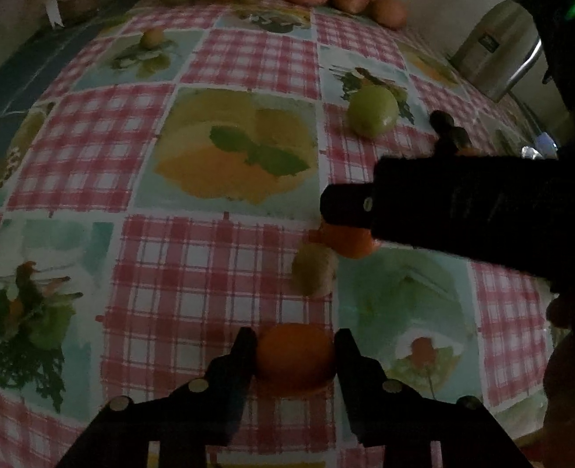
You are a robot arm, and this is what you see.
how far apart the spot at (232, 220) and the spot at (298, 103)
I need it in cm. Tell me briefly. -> Around 12.0 centimetres.
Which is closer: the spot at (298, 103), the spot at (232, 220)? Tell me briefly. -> The nearer one is the spot at (232, 220).
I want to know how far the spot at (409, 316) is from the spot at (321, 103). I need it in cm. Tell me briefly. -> They're about 17.9 centimetres apart.
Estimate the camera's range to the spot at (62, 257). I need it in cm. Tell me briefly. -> Looks like 12.0 centimetres.
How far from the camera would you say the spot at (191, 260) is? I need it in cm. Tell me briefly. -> About 13.7 centimetres from the camera.
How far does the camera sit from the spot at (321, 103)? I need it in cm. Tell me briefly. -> I'd say 21.1 centimetres.
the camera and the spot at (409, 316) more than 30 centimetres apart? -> No.
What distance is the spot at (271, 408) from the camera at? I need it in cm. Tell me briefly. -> It's about 11.2 centimetres away.
